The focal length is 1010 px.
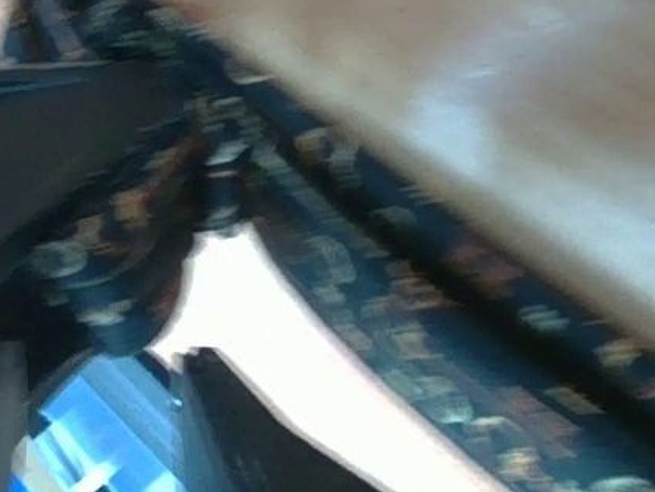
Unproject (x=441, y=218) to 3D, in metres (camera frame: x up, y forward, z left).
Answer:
(0.003, 0.133, -0.013)

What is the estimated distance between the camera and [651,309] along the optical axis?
0.117 meters

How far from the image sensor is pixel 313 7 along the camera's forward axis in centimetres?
12.4

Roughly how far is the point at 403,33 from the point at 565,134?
21 millimetres

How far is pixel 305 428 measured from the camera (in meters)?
0.260

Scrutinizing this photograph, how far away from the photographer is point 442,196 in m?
0.133

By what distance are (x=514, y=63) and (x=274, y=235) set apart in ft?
0.217

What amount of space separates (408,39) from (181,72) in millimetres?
47

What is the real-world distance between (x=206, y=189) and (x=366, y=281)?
31 millimetres

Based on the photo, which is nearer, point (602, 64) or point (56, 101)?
point (602, 64)

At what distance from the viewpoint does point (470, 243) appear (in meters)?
0.131

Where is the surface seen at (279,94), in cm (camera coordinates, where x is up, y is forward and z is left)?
(2.1, 14.4, 0.7)

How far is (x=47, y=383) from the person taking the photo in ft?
0.503

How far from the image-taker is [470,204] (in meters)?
0.129

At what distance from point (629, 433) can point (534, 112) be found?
4.0 cm

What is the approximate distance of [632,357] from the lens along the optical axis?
12.2cm

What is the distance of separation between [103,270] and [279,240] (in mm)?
32

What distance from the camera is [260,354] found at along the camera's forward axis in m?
0.248

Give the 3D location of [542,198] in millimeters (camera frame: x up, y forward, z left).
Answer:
(5, 118, -22)
